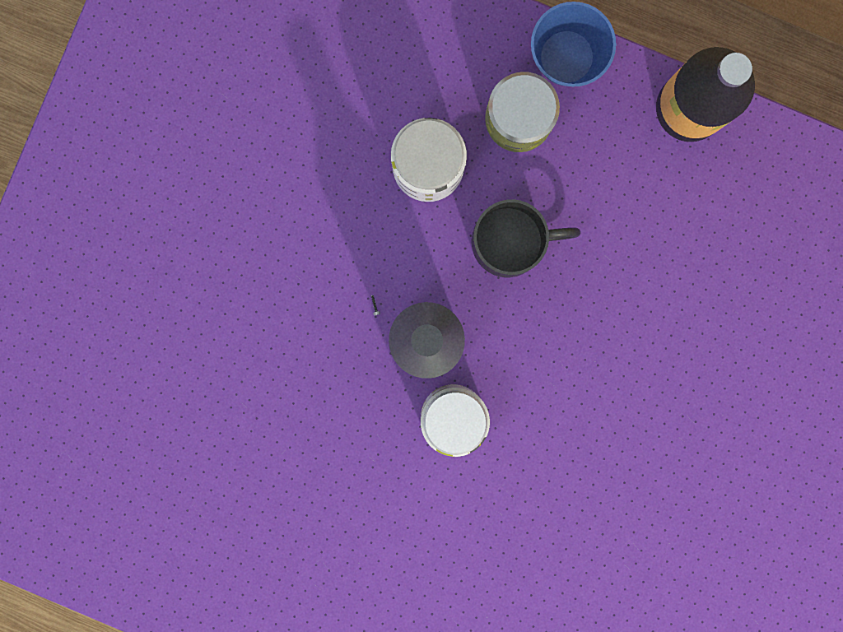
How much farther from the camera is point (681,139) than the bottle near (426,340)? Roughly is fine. Approximately 1 foot
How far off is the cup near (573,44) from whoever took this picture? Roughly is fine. Approximately 7 feet
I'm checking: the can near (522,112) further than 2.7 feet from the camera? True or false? True
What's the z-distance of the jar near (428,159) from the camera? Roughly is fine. Approximately 6 feet
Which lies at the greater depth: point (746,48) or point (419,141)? Point (746,48)
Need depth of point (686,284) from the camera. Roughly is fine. Approximately 7 feet
